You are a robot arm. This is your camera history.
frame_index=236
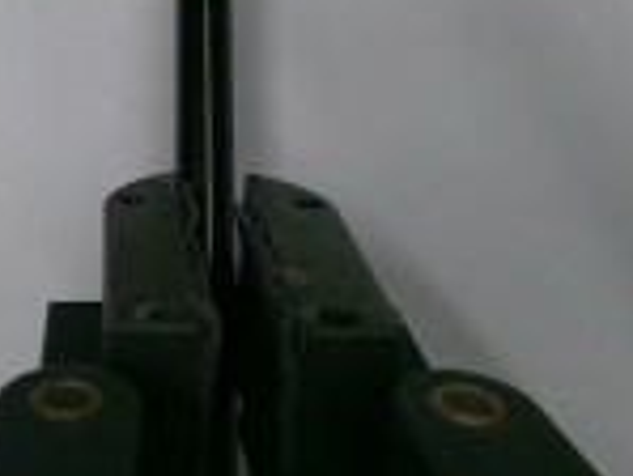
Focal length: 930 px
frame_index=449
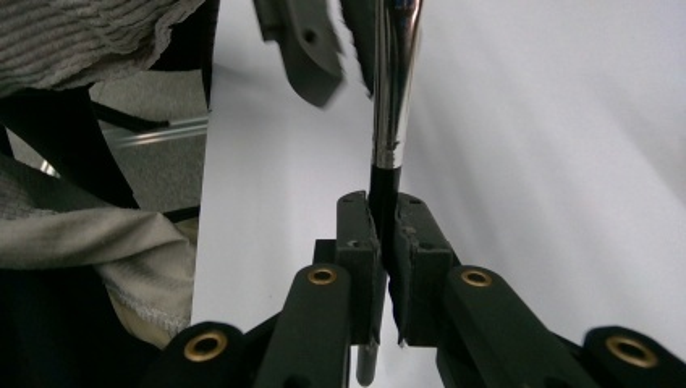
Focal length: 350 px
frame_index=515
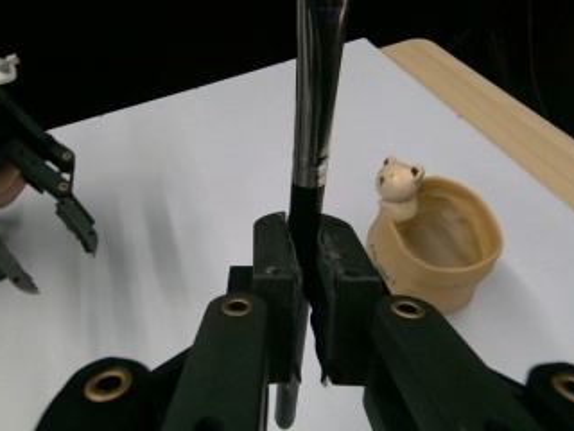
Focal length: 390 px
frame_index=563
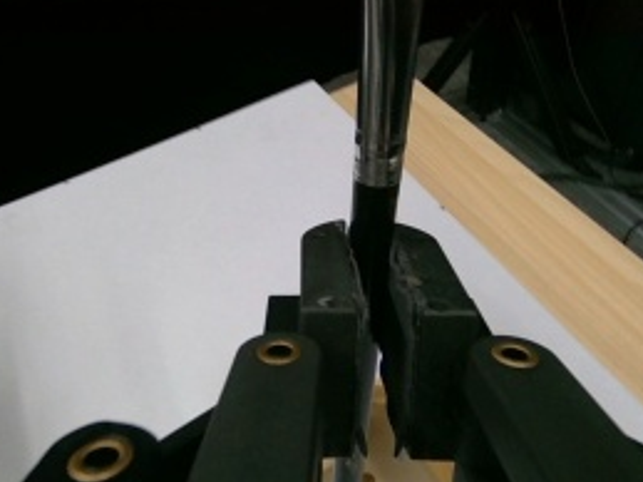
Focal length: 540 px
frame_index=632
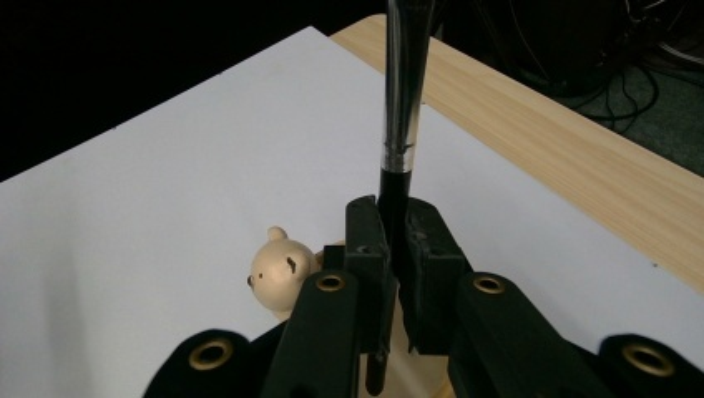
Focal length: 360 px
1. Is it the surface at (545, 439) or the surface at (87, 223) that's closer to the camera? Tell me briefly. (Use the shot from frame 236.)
Looks like the surface at (545, 439).
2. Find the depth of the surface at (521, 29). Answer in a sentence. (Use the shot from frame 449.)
It's 12 inches away.
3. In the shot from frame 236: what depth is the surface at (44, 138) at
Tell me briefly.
Estimated at 5 inches.
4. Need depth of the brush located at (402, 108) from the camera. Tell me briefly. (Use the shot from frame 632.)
Estimated at 3 inches.
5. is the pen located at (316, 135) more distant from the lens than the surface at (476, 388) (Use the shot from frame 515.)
Yep.
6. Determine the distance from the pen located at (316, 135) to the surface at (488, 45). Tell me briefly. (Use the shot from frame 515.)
Straight line: 56 inches.
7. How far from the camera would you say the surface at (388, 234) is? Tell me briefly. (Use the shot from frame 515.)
Around 10 inches.
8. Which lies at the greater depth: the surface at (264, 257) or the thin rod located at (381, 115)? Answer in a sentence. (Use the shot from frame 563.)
That would be the surface at (264, 257).
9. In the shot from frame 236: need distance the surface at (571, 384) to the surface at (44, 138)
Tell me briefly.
Just about 3 inches.
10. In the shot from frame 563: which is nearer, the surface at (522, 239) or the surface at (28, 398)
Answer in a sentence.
The surface at (28, 398) is nearer.
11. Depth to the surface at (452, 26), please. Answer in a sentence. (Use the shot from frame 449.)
It's roughly 13 inches from the lens.
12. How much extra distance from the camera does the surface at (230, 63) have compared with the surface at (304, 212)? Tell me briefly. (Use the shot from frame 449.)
Around 4 inches, I think.
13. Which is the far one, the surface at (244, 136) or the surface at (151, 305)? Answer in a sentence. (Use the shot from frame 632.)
It's the surface at (244, 136).
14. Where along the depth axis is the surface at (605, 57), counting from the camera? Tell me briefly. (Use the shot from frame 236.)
Around 5 inches.
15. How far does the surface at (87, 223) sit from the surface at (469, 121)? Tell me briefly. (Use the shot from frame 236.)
roughly 2 inches
